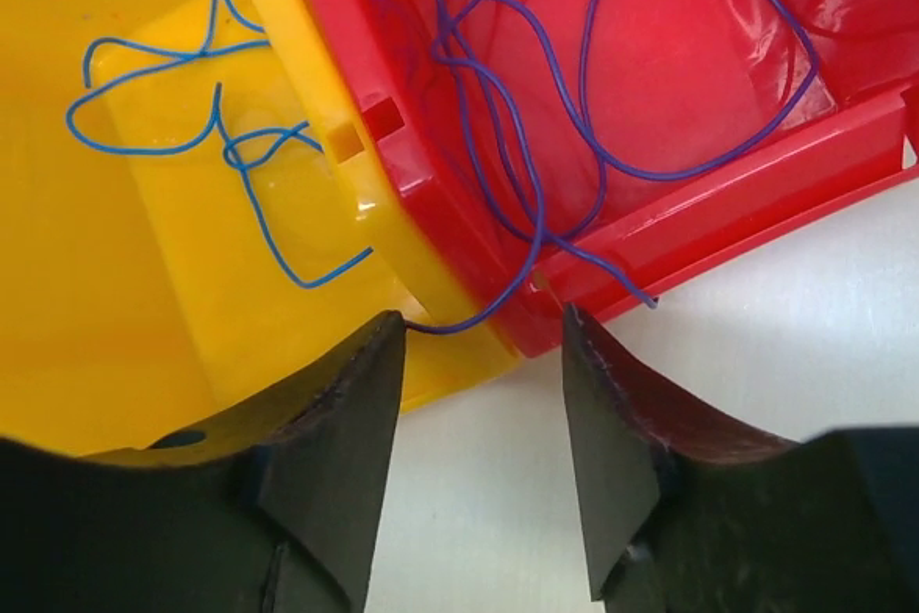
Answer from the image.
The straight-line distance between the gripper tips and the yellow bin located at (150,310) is 12.5 centimeters.
